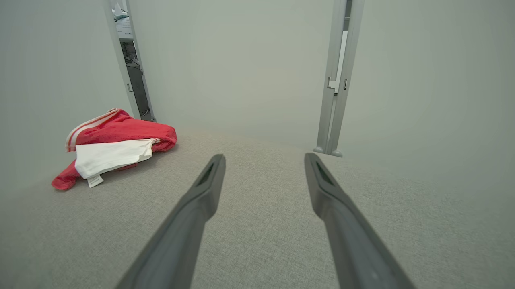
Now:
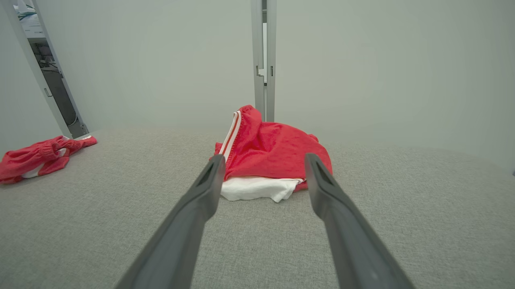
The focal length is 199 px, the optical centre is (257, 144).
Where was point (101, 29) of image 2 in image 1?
[180, 33]
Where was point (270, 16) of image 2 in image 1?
[352, 24]
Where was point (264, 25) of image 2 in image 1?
[345, 32]
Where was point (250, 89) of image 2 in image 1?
[318, 101]
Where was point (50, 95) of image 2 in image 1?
[131, 90]
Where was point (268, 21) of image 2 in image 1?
[349, 28]
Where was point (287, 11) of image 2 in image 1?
[376, 19]
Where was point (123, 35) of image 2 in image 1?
[199, 40]
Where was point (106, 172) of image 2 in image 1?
[174, 178]
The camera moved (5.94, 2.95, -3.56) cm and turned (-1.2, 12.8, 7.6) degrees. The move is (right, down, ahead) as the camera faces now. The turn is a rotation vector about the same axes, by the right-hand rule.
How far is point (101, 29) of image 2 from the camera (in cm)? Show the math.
Same point in image 1: (180, 33)
Lens distortion: too large to triangulate
Depth by eye ≈ 81.0 cm
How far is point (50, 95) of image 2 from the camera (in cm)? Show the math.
Same point in image 1: (131, 90)
Lens distortion: too large to triangulate
Depth by eye ≈ 77.6 cm
